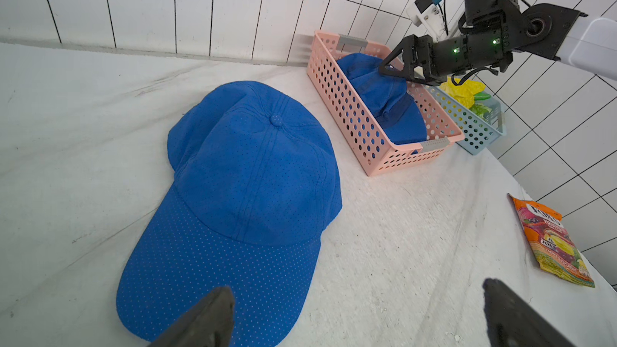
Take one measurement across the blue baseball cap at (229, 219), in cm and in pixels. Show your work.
Actual size: about 16.2 cm
Edges: (164, 198), (319, 249)
Size in pixels = sqrt((319 - 164)^2 + (249 - 198)^2) = 163 px
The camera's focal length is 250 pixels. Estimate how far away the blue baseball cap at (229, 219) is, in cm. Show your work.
Distance = focal length * actual size / size in pixels = 250 * 16.2 / 163 = 24.8 cm
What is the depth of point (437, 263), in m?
0.37
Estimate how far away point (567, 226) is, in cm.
62.9
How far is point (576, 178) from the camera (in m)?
0.61
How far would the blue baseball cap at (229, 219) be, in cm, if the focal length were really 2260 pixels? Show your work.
Distance = focal length * actual size / size in pixels = 2260 * 16.2 / 163 = 224.6 cm
